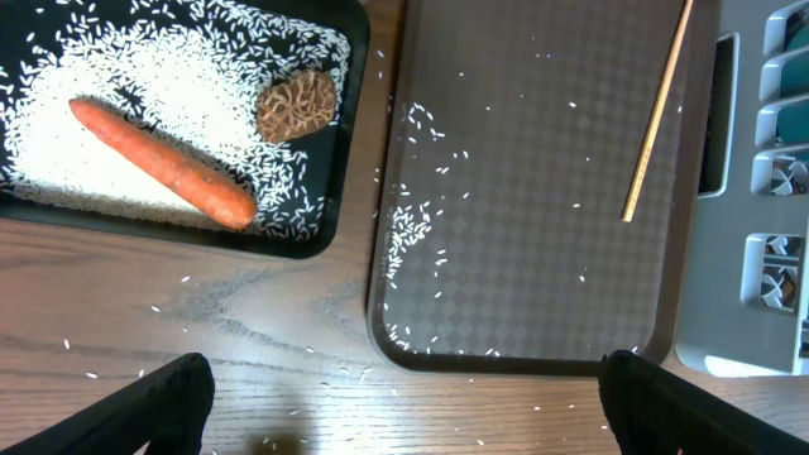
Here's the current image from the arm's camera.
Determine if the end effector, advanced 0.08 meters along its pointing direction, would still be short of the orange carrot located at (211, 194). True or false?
True.
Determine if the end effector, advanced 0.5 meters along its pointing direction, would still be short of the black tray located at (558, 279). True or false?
False.
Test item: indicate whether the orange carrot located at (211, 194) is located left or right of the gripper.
Left.
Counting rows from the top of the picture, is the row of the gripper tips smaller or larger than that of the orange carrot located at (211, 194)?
Larger.
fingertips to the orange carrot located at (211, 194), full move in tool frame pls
Left: 0.131 meters, down: 0.028 meters and forward: 0.186 meters.
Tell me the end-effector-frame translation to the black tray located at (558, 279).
Right: 0.136 meters, down: 0.133 meters and forward: 0.241 meters.
